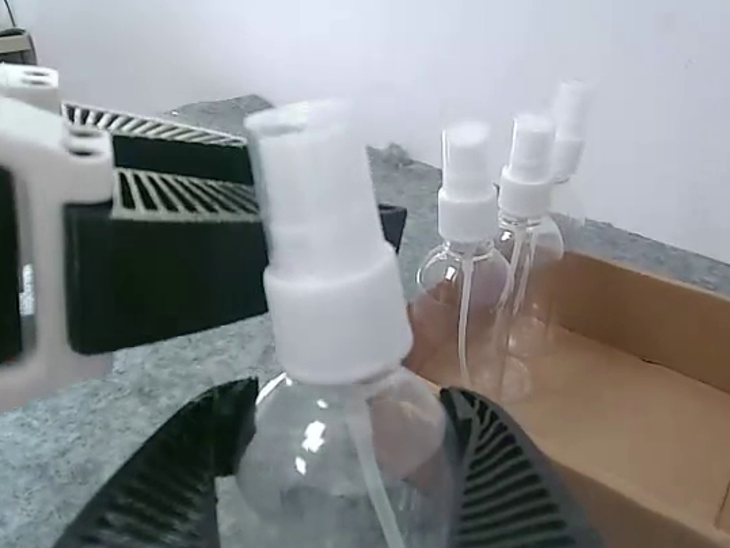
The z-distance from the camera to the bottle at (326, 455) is 0.103 m.
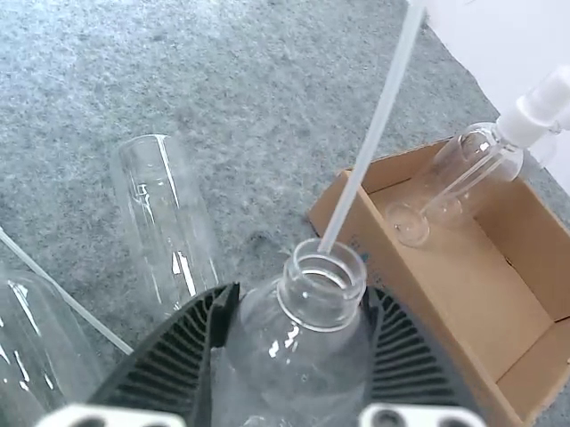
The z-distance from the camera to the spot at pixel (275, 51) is 0.355 m.
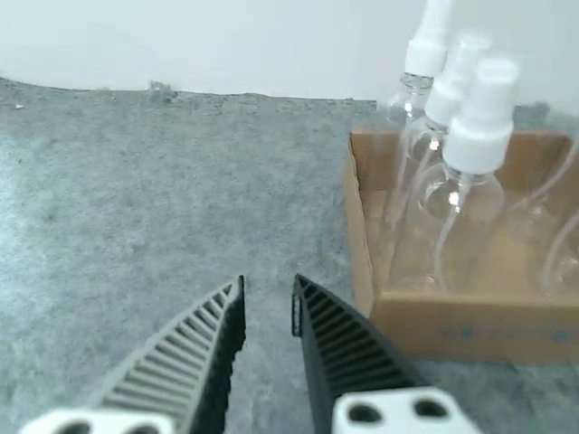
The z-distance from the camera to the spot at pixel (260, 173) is 0.318 m.
